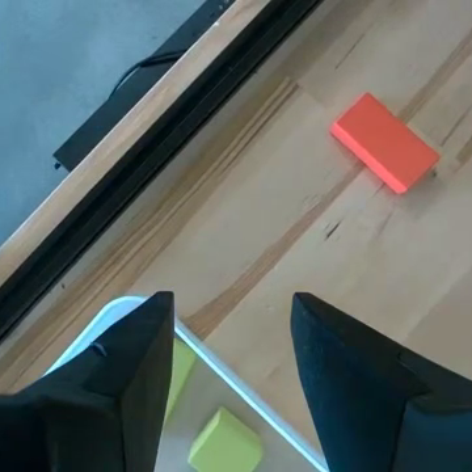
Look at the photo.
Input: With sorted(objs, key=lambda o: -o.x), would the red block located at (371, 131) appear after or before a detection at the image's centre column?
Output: Before
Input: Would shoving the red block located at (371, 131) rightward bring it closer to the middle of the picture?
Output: No
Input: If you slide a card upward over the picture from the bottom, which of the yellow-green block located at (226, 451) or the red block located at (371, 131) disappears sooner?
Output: The yellow-green block
